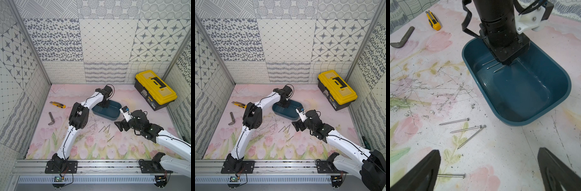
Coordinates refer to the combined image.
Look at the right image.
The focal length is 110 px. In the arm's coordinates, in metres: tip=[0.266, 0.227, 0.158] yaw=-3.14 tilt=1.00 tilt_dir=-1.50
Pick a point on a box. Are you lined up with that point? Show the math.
Box: pixel (567, 92)
Going straight down, the gripper lands at: (495, 158)
Gap right in the picture: about 0.136 m
Gap up in the picture: about 0.098 m
Picture right, in the arm's axes = (cos(yaw), sin(yaw)) = (cos(-3.14), sin(-3.14)) = (-1.000, -0.002)
Picture up, in the arm's axes = (-sin(yaw), cos(yaw)) = (0.002, -1.000)
Move = gap right * picture right + gap up * picture up = 0.136 * (-1.000, -0.002) + 0.098 * (0.002, -1.000) = (-0.136, -0.098) m
Goal = tip + move = (0.266, 0.227) + (-0.136, -0.098) = (0.130, 0.129) m
Length of the move = sqrt((-0.136)^2 + (-0.098)^2) = 0.168 m
Lined up (within 0.02 m)? 0.168 >= 0.02, so no
